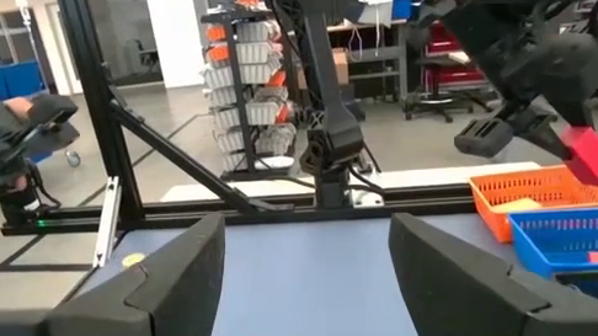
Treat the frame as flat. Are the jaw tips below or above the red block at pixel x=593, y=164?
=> The jaw tips appear below the red block at pixel x=593, y=164 in the frame.
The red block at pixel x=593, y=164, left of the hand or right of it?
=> To reach the red block at pixel x=593, y=164, the hand has to go right.
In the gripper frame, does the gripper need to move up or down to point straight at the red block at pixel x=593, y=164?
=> In the gripper's frame, the vertical direction toward the red block at pixel x=593, y=164 is down.
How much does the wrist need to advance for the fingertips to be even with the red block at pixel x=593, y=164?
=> Depth-wise, along the approach, the red block at pixel x=593, y=164 lies in front of the fingers by 289 mm.
